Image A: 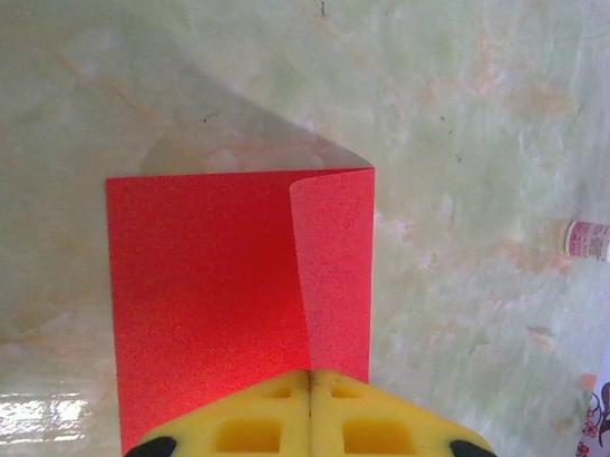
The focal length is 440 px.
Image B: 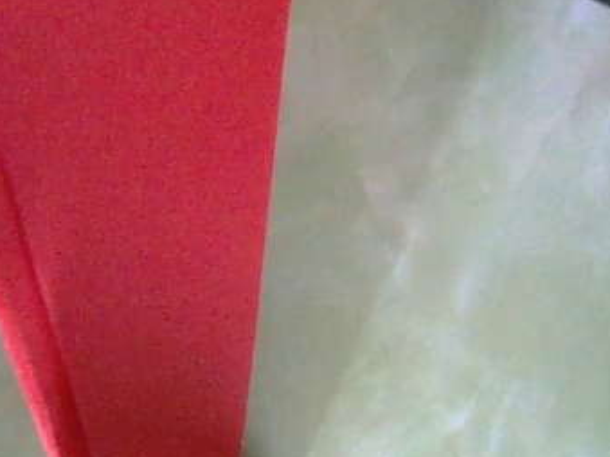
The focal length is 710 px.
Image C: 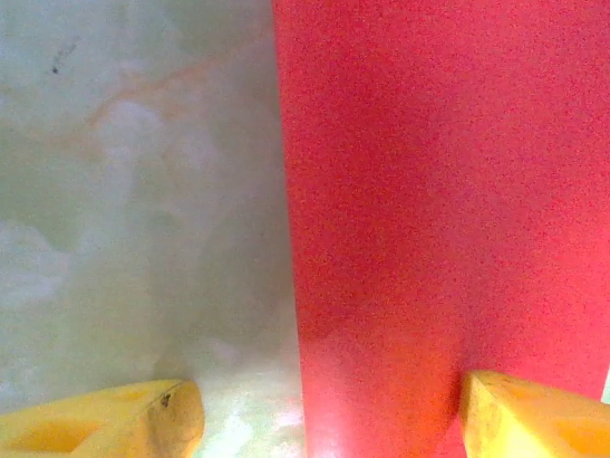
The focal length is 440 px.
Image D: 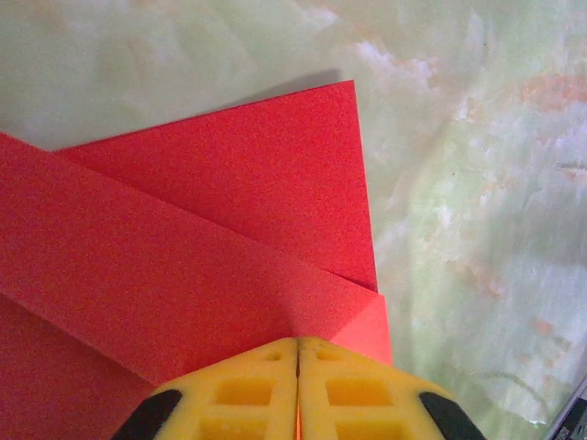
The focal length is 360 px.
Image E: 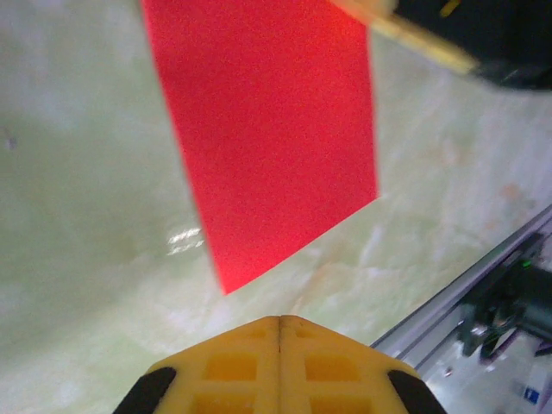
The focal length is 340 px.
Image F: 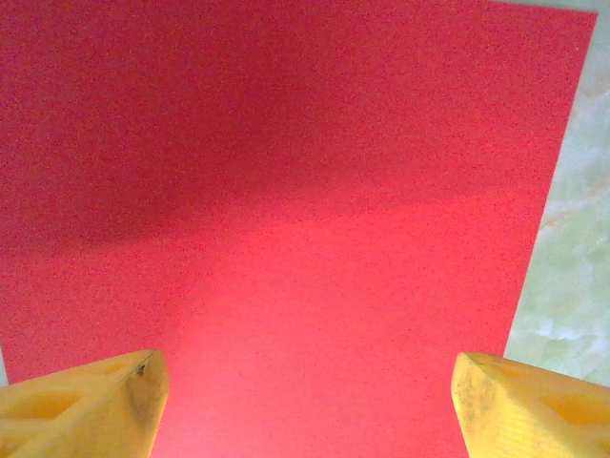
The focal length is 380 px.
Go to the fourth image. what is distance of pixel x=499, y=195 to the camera I'd estimate 0.168 metres.
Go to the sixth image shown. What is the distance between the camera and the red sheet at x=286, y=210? Roughly 0.129 metres from the viewpoint.
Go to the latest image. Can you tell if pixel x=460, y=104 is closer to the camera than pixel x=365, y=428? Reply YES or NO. YES
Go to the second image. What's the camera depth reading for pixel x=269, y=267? It's 0.090 metres away.
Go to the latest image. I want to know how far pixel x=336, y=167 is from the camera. About 0.127 metres.
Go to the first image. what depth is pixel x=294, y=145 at Roughly 0.136 metres from the viewpoint.
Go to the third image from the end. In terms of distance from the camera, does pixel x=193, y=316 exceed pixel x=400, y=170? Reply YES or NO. NO
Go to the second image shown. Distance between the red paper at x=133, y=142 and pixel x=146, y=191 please They're about 0.006 metres apart.
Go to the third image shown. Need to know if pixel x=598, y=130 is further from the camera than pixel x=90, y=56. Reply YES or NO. YES
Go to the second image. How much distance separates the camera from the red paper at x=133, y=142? Looks like 0.076 metres.
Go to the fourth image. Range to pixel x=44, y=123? Estimated at 0.053 metres.
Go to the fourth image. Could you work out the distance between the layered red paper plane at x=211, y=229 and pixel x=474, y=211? Around 0.125 metres, point to point.
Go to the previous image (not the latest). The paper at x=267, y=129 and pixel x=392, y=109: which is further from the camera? Pixel x=392, y=109 is more distant.
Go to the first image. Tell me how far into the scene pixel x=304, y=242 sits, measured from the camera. Close to 0.142 metres.
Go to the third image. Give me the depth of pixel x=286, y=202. It's 0.081 metres away.
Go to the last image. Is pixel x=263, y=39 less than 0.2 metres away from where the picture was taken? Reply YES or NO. YES
